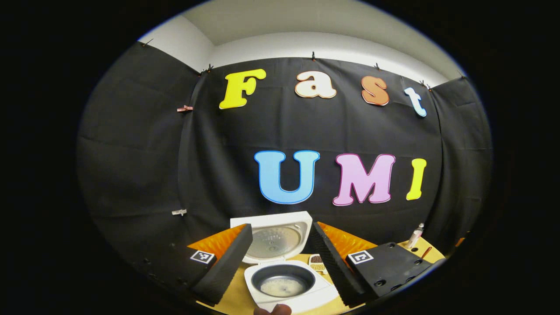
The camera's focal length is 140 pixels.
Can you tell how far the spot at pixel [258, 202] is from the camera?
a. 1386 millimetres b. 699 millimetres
b

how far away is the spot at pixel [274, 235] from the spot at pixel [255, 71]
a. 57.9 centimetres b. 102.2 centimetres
b

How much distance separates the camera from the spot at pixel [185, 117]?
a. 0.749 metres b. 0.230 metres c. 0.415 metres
a

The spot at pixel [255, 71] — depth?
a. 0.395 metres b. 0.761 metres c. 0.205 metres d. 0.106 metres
b

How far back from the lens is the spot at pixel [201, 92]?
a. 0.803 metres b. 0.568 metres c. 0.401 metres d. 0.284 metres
a

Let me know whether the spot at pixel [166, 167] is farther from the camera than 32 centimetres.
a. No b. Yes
b

